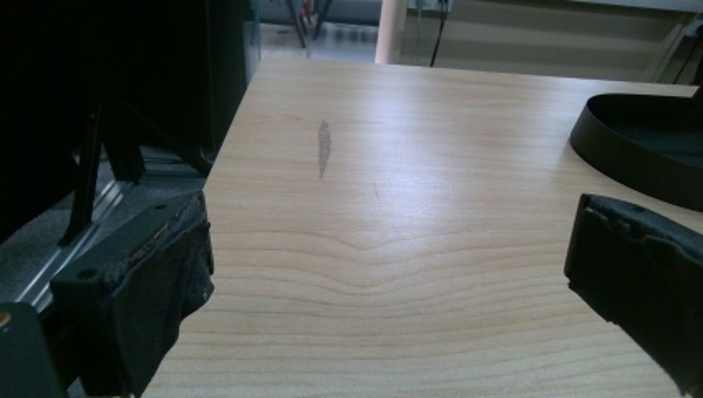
Q1. Verify: the point at (251, 294) has smaller depth from the camera than the point at (392, 173). Return a boolean.
A1. True

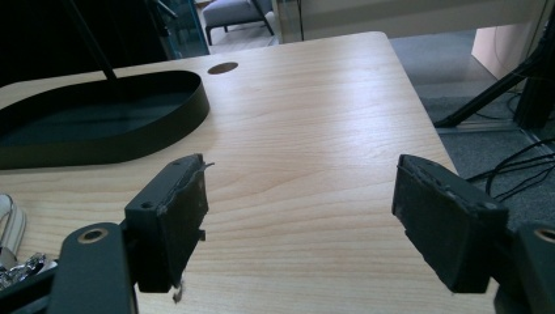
Q2. Verify: the point at (405, 32) has smaller depth from the camera than the point at (407, 42). Return a boolean.
A2. True

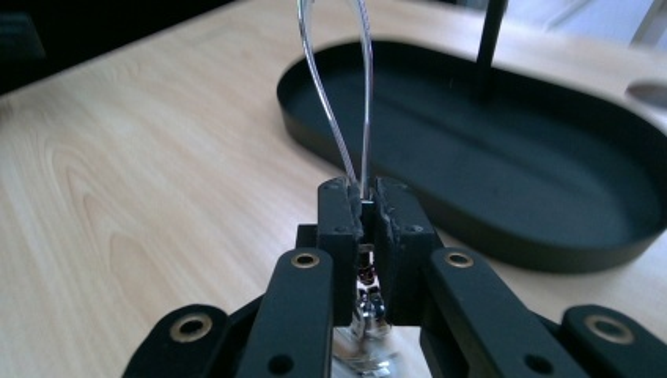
Q3. Verify: the point at (499, 232) has smaller depth from the camera than the point at (592, 137). Return a boolean.
A3. True

